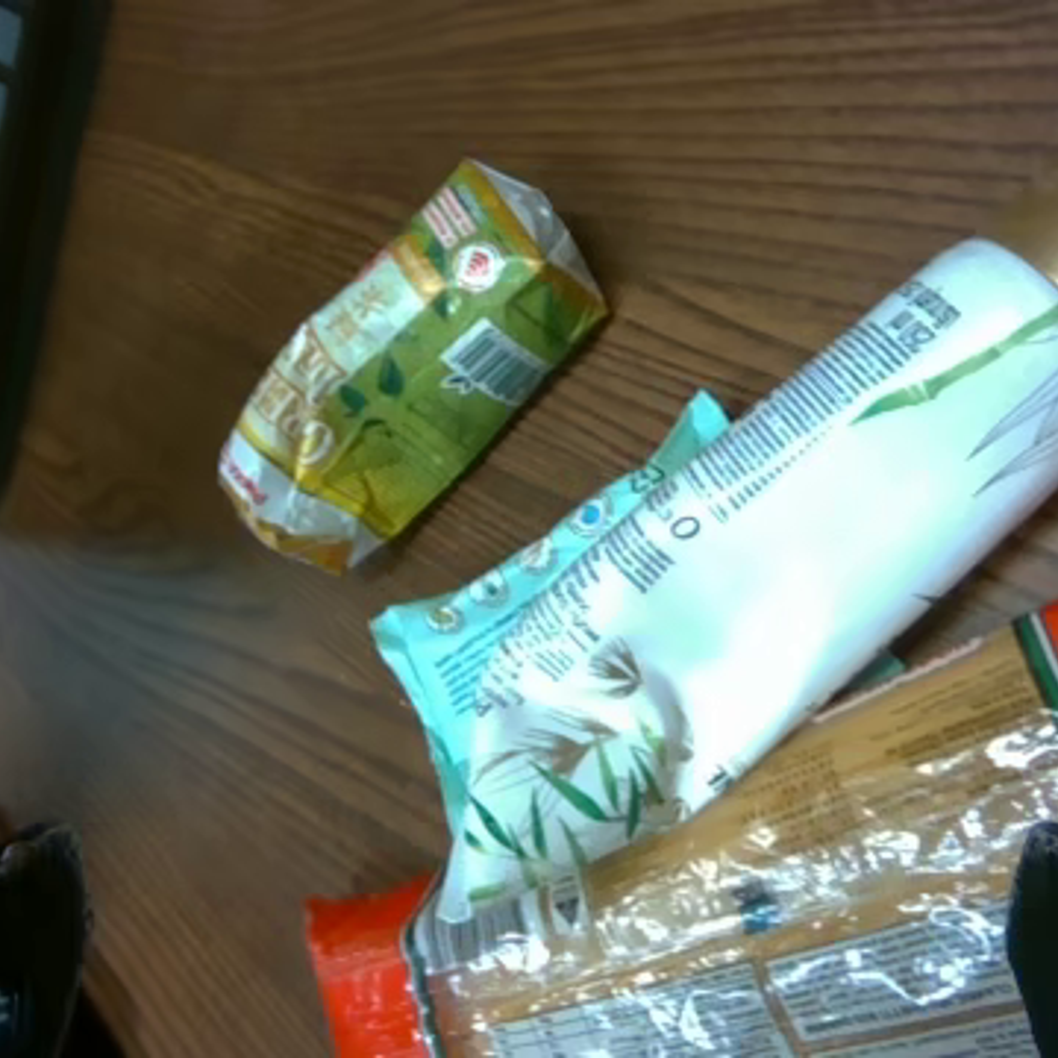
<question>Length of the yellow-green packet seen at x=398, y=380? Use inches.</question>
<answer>5.3</answer>
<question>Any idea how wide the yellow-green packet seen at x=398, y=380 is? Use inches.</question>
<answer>2.5</answer>
